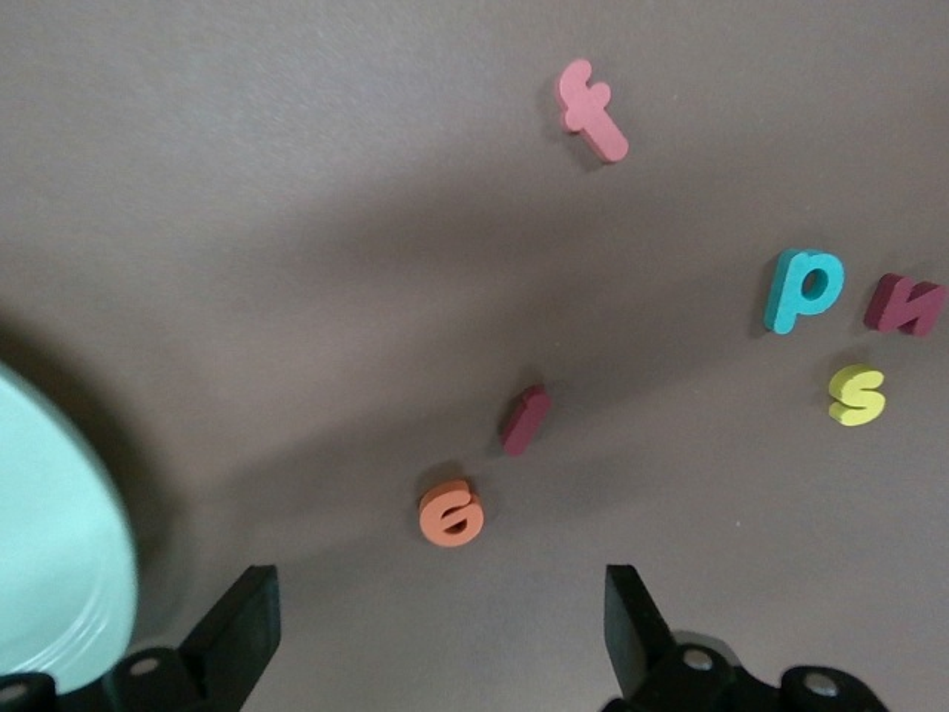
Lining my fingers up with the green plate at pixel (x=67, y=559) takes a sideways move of 13.7 cm to the left.
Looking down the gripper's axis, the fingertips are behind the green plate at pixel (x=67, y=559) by 3.8 cm.
